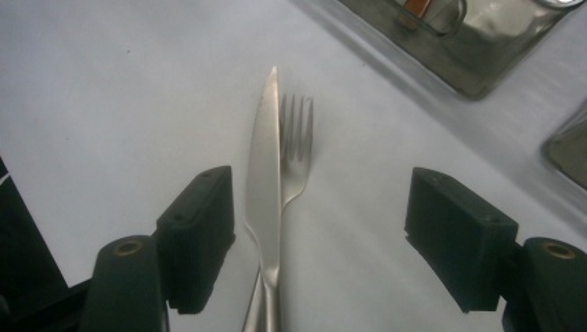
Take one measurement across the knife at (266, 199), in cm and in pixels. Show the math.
Actual size ≈ 2.0 cm
Edge pixels: (245, 199), (280, 199)
Size in the image = 280 - 245 = 35 px
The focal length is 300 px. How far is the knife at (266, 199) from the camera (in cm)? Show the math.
Depth = focal length · actual size / size in the image = 300 · 2.0 / 35 = 17.1 cm
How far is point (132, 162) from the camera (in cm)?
20.7
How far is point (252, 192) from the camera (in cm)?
17.3
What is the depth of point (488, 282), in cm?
7.0
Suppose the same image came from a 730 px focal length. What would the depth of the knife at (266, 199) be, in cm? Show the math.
Depth = focal length · actual size / size in the image = 730 · 2.0 / 35 = 41.7 cm
